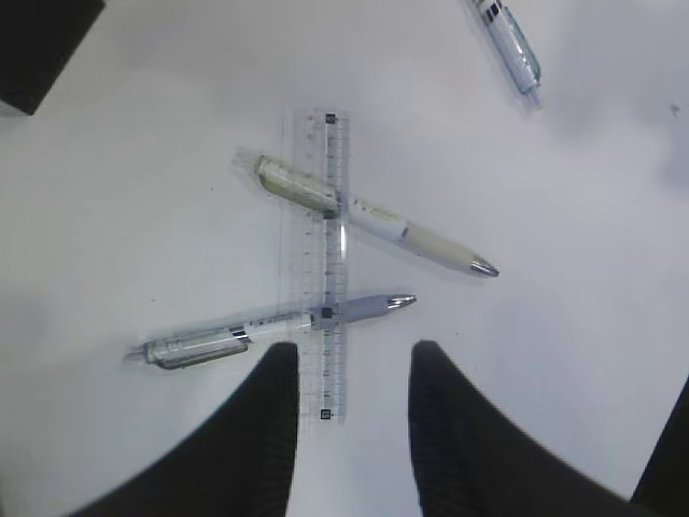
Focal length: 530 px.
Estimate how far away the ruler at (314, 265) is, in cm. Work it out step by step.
Real size: about 3.4 cm
Edge pixels: (281, 265), (345, 266)
Size in the image = sqrt((345 - 281)^2 + (266 - 265)^2) = 64 px
Depth = focal length * real size / size in the image = 530 * 3.4 / 64 = 28.2 cm
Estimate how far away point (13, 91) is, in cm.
25.3
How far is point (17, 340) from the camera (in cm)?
26.7
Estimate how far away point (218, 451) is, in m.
0.08
